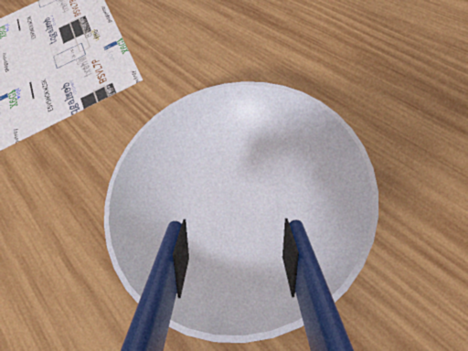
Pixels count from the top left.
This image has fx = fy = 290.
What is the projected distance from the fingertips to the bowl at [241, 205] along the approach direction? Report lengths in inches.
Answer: 2.6
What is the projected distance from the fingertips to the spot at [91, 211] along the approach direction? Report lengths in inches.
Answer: 3.3
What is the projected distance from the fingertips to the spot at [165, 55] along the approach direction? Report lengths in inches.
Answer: 7.7
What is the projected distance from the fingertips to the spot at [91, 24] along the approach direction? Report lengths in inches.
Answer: 10.0
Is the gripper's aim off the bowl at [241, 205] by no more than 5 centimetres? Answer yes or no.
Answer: yes
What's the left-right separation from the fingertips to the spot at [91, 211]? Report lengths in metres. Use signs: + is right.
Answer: -0.109
